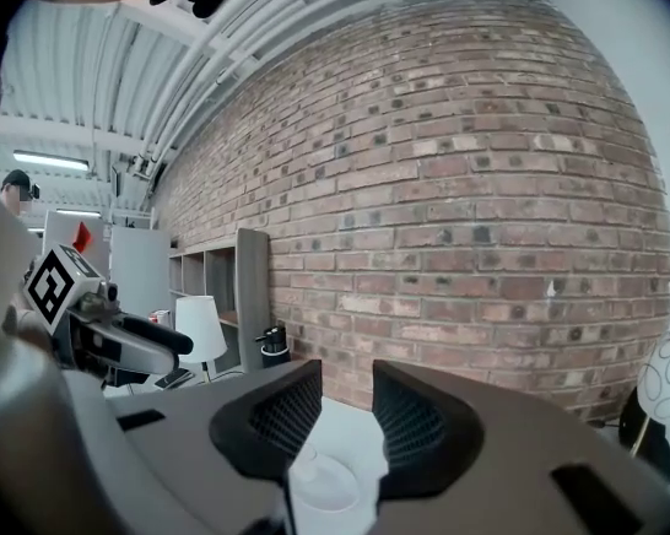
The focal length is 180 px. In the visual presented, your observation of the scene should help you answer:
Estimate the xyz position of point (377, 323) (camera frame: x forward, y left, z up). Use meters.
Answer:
(0.477, -0.113, -0.150)

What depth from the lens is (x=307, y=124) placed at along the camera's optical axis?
0.607 meters

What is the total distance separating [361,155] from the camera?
1.636 feet

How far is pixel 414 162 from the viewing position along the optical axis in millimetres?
423

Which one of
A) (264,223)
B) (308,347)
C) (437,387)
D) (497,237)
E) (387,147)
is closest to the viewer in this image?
(437,387)

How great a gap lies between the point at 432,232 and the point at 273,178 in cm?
62.2

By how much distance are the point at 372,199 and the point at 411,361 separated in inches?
17.53

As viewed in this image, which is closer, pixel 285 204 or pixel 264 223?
pixel 285 204

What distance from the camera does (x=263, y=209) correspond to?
28.21 inches

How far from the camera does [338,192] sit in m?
0.538

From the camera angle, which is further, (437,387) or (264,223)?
(264,223)

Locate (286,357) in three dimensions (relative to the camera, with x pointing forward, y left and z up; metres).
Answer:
(0.542, 0.155, -0.283)

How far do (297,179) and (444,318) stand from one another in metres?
0.629

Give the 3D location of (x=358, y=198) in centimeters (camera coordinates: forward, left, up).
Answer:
(50.3, -6.6, 19.6)

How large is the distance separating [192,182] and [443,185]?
1.704m

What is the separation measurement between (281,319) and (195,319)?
29.4 cm

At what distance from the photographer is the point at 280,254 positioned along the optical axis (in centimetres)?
66.2

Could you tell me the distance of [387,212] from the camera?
0.463 m

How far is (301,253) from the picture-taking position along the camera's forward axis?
0.610 m

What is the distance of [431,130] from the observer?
15.50 inches

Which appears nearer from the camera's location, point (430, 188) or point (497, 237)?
point (497, 237)

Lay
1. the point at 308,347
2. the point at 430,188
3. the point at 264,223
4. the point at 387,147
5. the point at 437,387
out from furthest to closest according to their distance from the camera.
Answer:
1. the point at 264,223
2. the point at 308,347
3. the point at 387,147
4. the point at 430,188
5. the point at 437,387

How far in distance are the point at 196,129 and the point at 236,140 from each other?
1.111 metres
